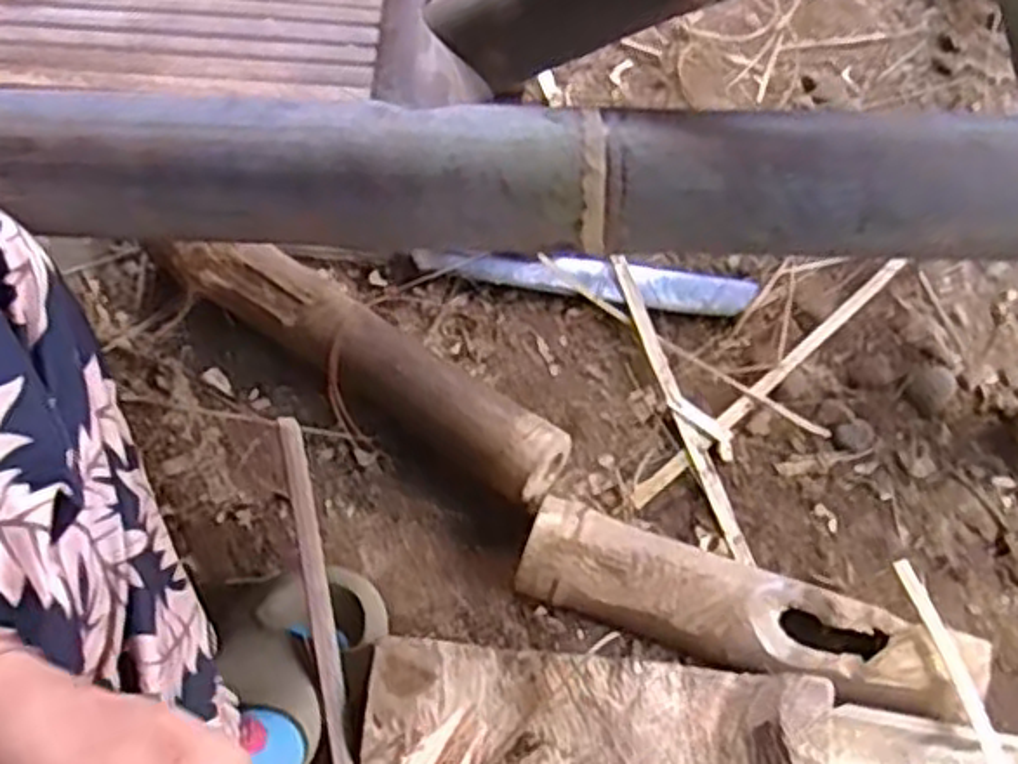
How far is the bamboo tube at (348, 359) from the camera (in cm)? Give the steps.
Edges: (155, 243), (544, 497)
Real size ≈ 36.5 cm
Apparent size = √((544 − 155)² + (497 − 243)²) = 465 px
Focal length ≈ 1010 px
Distance = focal length × real size ÷ apparent size = 1010 × 36.5 ÷ 465 = 79.3 cm
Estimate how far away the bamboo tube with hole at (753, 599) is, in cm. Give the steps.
Edges: (525, 542), (953, 689)
Real size ≈ 31.6 cm
Apparent size = √((953 − 525)² + (689 − 542)²) = 453 px
Distance = focal length × real size ÷ apparent size = 1010 × 31.6 ÷ 453 = 70.5 cm
